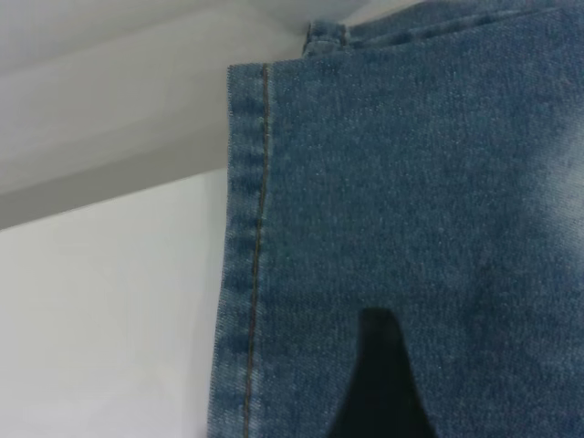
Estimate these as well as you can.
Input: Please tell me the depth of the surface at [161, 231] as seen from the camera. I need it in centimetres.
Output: Around 26.4 centimetres.
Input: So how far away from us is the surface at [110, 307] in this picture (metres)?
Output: Around 0.254 metres.
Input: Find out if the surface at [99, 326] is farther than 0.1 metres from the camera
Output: Yes.
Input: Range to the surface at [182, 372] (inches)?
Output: Around 9.6 inches.
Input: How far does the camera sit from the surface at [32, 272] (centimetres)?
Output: Around 26.2 centimetres.
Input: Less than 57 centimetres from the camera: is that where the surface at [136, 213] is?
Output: Yes.
